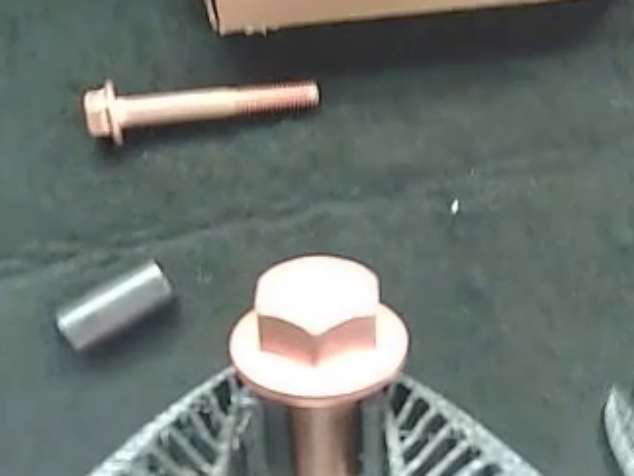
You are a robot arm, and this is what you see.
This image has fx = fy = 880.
The estimate for the length of the loose sleeve is 1.4 inches.
A gripper closing on the loose sleeve needs an opening of about 0.6 inches.
The distance between the camera and the loose sleeve comes out to 10.7 inches.
The loose bolt sits 11.4 inches from the camera.
